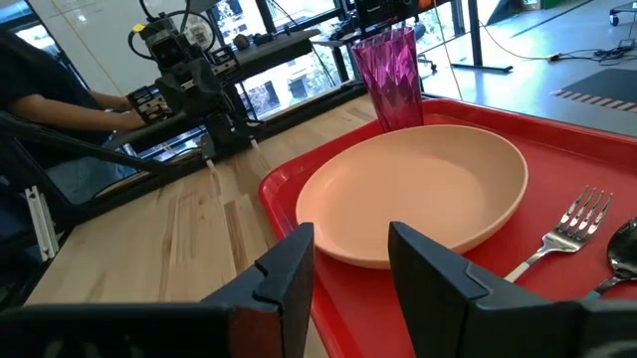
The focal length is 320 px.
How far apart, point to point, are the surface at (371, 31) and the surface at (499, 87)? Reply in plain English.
A string stretched from the surface at (371, 31) to the surface at (499, 87) would measure 119.0 cm.

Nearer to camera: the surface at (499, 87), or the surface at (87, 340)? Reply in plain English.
Between the surface at (499, 87) and the surface at (87, 340), the one closer to the camera is the surface at (87, 340).

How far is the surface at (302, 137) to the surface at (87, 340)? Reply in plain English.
The surface at (302, 137) and the surface at (87, 340) are 66.5 cm apart.

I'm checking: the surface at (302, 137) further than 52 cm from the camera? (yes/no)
yes

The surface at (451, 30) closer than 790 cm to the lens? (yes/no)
yes

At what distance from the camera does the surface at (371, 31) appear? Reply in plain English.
The distance between the lens and the surface at (371, 31) is 237.8 cm.

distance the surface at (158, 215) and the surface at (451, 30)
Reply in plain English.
From the surface at (158, 215) to the surface at (451, 30) it is 394.3 cm.

